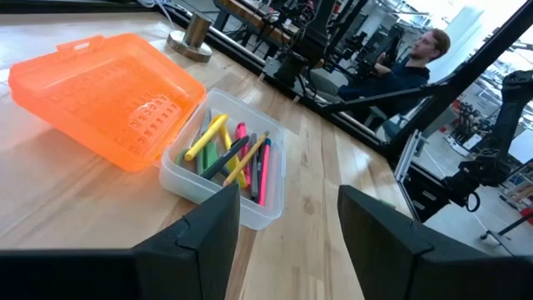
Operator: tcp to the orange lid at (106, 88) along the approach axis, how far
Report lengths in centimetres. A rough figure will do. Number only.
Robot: 24
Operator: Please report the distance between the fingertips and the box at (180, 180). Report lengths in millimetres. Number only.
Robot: 167
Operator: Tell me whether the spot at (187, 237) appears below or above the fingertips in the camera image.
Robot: Below.
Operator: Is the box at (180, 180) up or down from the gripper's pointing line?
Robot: down
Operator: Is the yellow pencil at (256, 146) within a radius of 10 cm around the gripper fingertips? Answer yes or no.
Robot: No.
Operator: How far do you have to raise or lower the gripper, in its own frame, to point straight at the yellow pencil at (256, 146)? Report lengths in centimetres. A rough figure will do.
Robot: down 7
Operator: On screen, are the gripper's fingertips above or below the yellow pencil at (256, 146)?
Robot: Below.
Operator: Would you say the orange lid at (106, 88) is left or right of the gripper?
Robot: left
